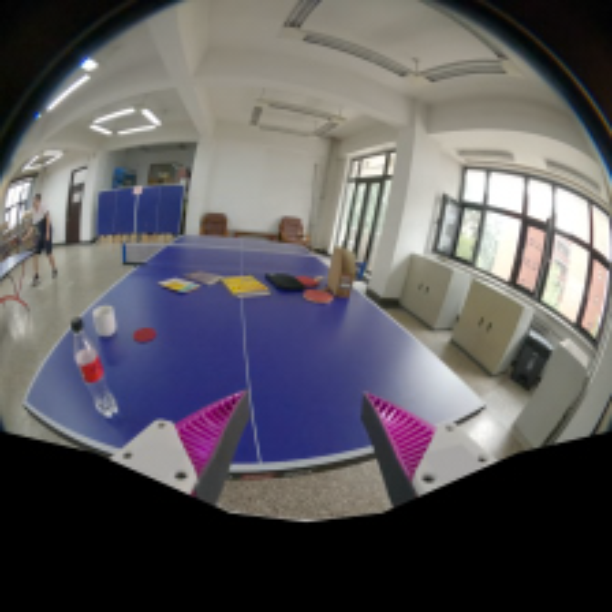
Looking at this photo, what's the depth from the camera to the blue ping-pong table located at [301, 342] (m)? I'd say 0.845 meters.
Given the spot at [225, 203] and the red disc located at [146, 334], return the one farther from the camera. I think the spot at [225, 203].
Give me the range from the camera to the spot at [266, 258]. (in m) Approximately 2.021 meters.
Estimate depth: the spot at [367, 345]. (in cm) The camera is 90.3 centimeters from the spot at [367, 345].
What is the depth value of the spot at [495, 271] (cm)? It's roughly 300.7 centimeters from the lens.
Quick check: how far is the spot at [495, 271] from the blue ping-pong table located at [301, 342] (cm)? Around 390.8 centimeters, point to point.
